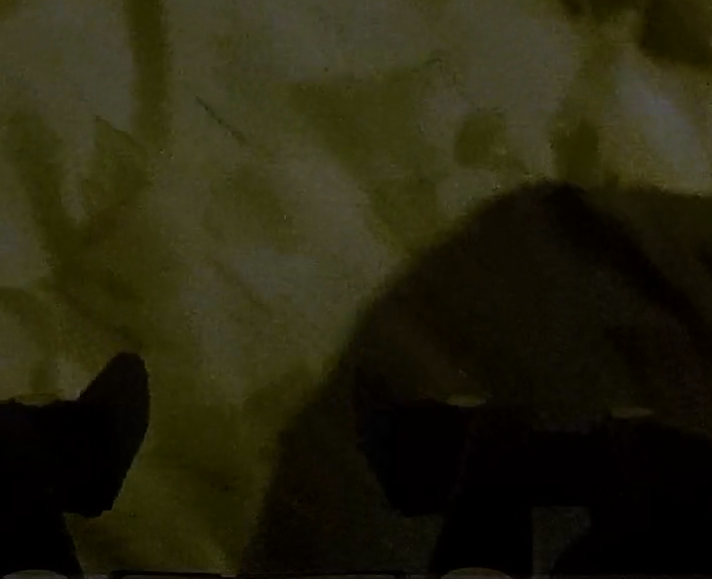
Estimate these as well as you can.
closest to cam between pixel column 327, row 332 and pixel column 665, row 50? pixel column 327, row 332
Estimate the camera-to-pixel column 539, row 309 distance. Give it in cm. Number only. 23.5
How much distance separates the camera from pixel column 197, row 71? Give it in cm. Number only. 20.6
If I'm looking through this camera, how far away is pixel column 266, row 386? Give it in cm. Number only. 20.9
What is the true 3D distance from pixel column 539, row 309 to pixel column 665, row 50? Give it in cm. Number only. 12.5
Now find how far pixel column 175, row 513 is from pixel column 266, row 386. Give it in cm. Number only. 4.3
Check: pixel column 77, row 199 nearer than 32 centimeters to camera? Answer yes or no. yes
